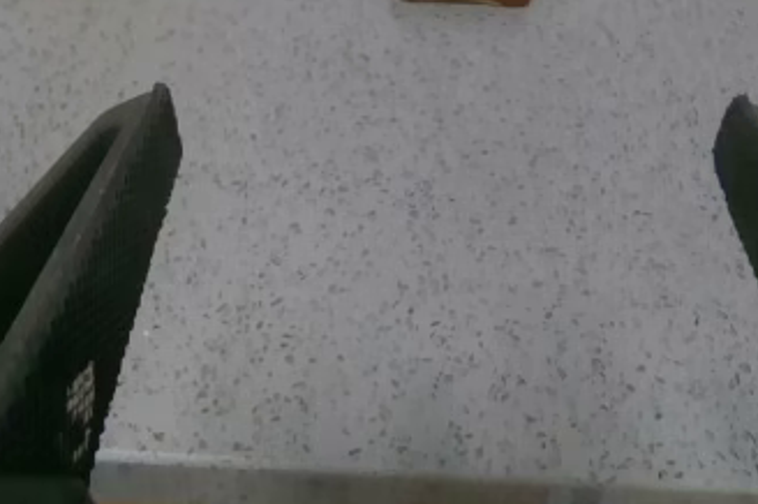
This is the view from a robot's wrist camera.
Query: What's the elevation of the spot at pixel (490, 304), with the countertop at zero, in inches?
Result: It's 0.0 inches up.
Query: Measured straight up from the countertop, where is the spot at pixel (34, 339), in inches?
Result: It's 7.5 inches up.
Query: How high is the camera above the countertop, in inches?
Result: The camera is at 10.1 inches.
